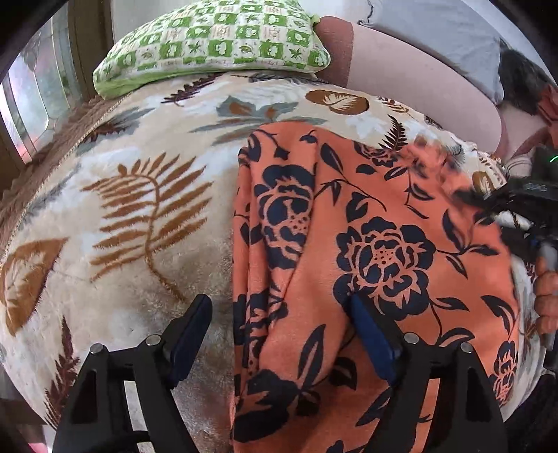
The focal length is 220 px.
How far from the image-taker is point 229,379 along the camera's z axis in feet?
0.33

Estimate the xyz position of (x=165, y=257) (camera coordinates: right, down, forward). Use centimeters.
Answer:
(-7.4, 1.2, 12.8)

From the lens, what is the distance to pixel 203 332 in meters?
0.10

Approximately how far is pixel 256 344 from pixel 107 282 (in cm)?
10.9

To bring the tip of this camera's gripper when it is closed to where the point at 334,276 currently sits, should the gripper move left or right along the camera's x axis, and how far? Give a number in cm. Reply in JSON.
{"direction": "right", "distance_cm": 2.8}

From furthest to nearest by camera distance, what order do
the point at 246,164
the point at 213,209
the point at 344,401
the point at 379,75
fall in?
the point at 379,75 → the point at 213,209 → the point at 246,164 → the point at 344,401

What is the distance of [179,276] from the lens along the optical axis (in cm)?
12.3

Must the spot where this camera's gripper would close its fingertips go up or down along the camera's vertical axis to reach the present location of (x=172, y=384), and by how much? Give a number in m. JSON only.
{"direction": "down", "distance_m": 0.018}

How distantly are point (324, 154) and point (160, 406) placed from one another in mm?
163

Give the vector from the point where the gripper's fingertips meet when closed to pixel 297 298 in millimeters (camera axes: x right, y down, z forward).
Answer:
(9, -8, -37)

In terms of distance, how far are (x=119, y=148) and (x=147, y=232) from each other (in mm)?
169

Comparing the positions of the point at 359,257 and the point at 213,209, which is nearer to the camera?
the point at 359,257

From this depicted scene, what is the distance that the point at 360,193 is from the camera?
14.0 cm

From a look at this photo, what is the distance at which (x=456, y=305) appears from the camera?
0.10 m

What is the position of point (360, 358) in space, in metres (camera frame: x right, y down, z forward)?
(0.041, 0.060, 0.090)

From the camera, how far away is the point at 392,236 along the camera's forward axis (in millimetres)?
126

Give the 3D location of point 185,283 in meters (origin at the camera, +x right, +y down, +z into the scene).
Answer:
(-0.057, 0.027, 0.122)

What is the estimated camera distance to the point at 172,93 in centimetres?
29.6

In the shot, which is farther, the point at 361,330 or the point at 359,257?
the point at 359,257

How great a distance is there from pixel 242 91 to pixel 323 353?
14.69 inches

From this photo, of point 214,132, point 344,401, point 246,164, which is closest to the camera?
point 344,401

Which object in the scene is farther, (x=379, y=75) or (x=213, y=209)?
(x=379, y=75)

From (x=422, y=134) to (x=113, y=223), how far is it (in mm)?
510

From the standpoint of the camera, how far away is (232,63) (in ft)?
0.98

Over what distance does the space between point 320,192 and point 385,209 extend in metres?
0.05

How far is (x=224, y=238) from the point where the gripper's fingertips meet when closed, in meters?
0.06

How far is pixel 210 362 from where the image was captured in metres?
0.10
